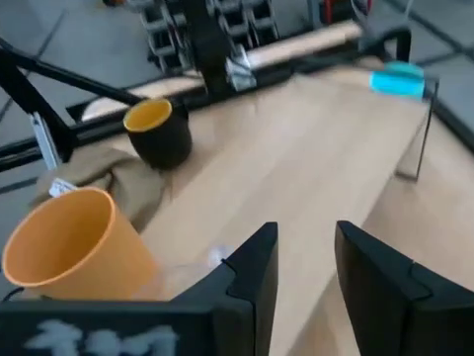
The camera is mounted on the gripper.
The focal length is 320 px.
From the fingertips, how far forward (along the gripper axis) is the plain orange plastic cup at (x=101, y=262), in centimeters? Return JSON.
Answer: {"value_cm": 8}
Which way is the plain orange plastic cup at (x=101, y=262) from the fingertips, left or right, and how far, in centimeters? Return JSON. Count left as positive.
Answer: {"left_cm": 13}
